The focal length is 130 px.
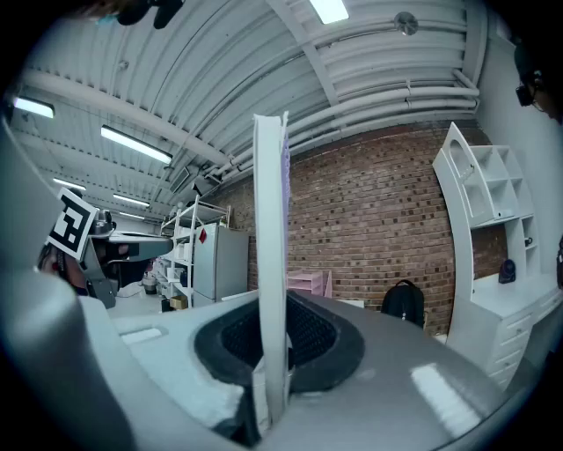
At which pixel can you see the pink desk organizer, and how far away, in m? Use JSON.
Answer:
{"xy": [305, 284], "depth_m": 1.166}

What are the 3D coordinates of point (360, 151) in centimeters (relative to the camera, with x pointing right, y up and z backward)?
(86.8, 80.7, -122.4)

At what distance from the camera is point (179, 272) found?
2.06m

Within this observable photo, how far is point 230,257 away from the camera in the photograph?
1.54 meters

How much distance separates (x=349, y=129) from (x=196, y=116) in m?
1.98

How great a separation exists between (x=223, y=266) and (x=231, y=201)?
1.30 meters

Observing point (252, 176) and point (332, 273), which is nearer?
point (332, 273)

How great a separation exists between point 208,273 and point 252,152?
61.43 inches

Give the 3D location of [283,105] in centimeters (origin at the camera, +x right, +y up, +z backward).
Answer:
(3.2, 145.8, -128.9)

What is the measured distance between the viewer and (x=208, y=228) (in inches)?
57.58

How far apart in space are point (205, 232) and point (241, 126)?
1.51 metres

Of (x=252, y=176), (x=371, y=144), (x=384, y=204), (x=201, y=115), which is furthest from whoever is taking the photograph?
(x=252, y=176)

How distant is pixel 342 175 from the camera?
1309 mm

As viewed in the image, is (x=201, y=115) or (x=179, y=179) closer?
(x=201, y=115)

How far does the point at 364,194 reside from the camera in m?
1.16

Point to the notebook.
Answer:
(270, 264)

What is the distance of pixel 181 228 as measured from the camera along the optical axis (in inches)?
78.80

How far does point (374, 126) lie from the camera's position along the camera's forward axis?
1.12 m

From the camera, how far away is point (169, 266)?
225.4 centimetres
